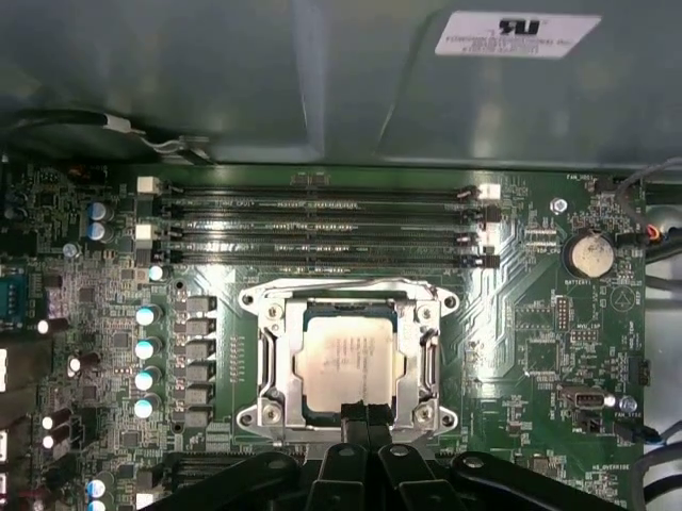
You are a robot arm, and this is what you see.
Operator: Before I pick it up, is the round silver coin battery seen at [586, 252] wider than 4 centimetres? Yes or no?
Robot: No.
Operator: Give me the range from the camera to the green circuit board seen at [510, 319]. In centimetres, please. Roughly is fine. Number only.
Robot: 20
